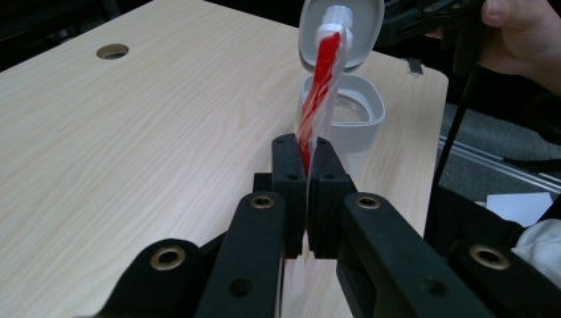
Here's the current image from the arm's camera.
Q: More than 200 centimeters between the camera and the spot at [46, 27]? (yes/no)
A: no
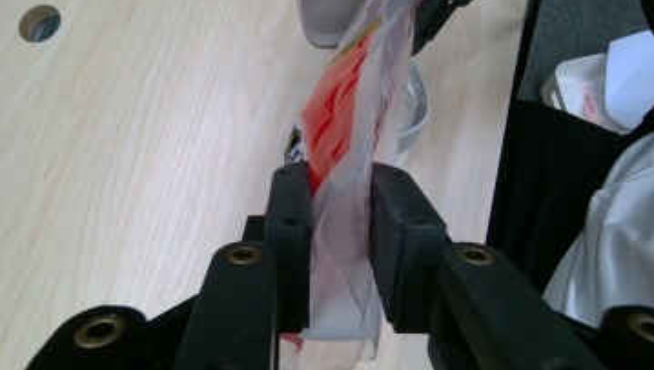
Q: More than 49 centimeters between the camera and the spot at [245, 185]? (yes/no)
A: no
